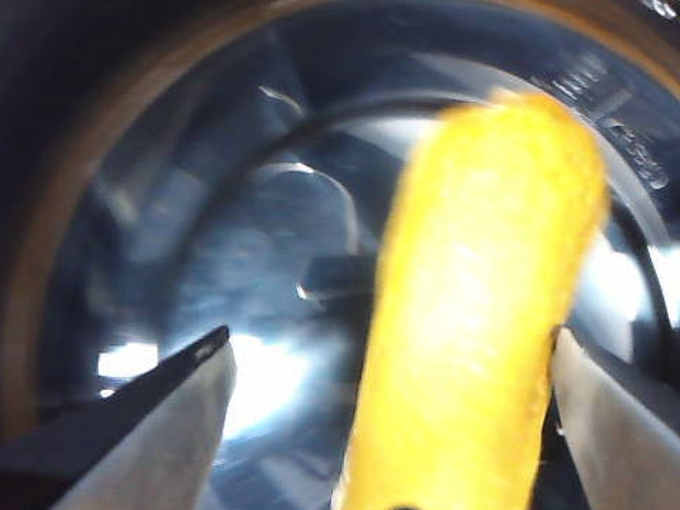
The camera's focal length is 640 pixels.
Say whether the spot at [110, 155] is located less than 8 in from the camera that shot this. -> yes
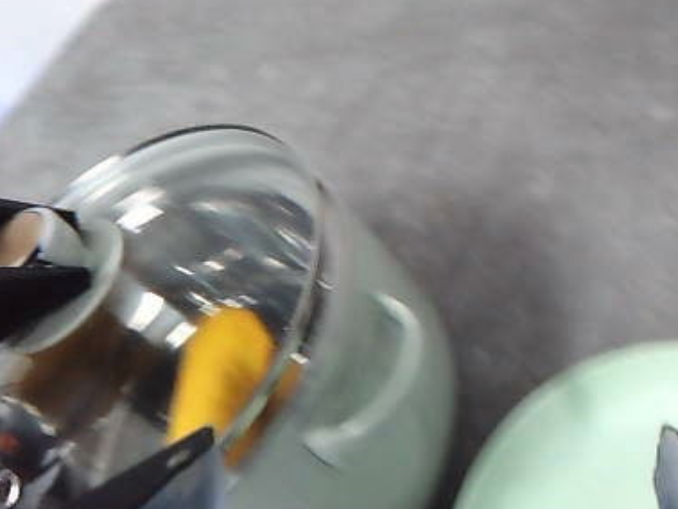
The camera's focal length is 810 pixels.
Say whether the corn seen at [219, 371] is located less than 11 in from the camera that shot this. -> no
